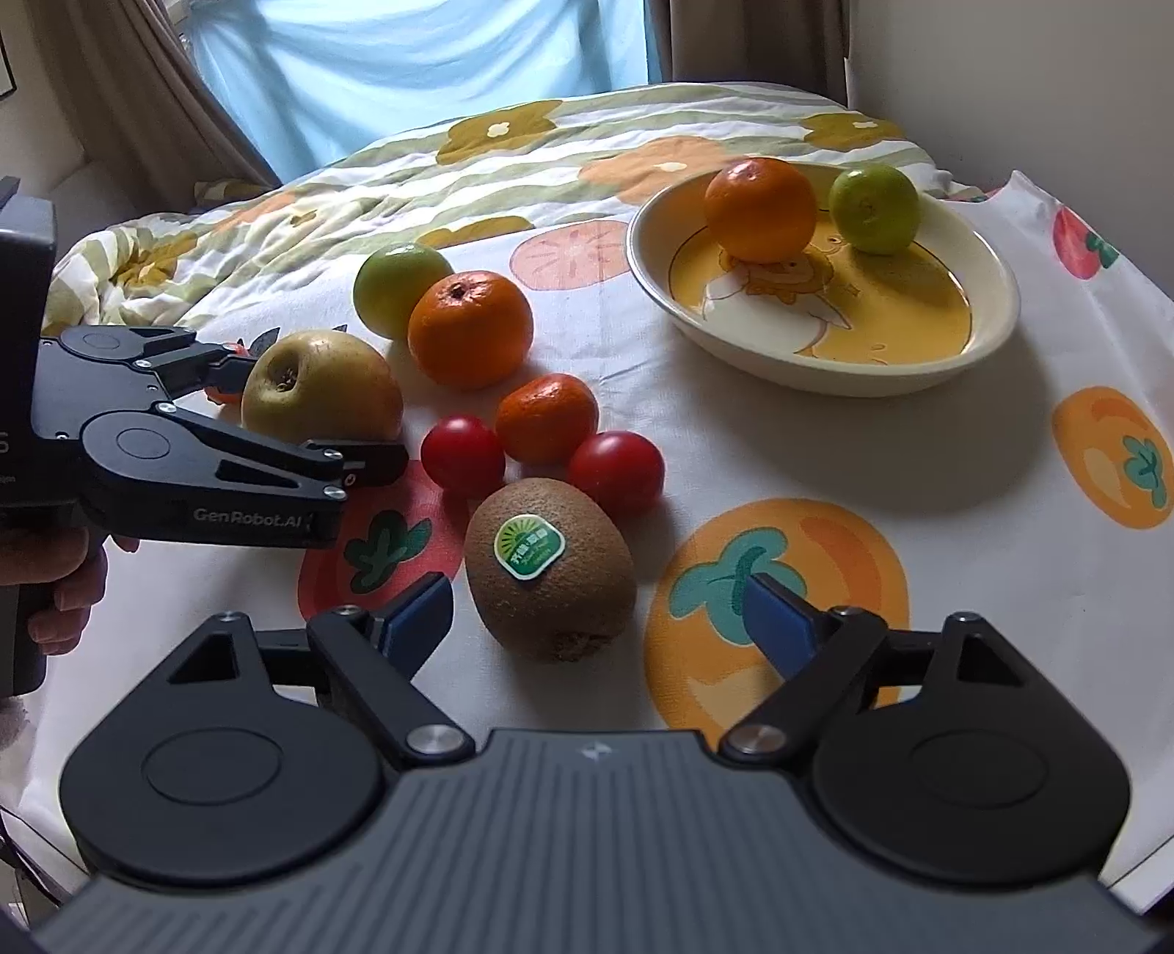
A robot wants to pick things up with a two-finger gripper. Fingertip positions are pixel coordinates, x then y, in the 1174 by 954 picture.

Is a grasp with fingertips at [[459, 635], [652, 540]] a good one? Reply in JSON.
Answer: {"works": true}

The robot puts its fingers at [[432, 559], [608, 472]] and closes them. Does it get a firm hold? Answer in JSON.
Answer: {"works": false, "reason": "slips"}

